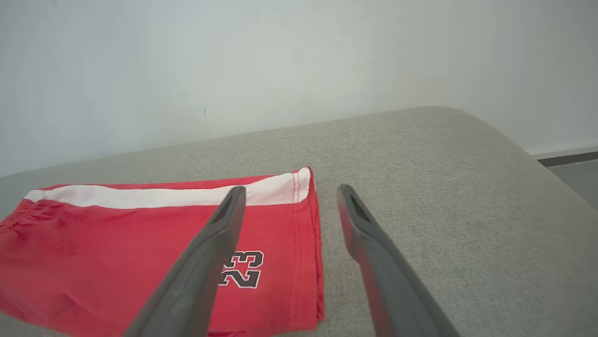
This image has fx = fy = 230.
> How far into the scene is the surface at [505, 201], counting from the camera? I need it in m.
Around 0.213 meters
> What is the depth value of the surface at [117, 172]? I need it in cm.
Around 36.4 centimeters
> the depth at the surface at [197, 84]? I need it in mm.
Around 457 millimeters
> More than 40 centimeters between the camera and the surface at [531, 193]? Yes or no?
No
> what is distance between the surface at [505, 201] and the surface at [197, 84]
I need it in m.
Around 0.524 meters
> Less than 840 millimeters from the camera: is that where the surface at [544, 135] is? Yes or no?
Yes
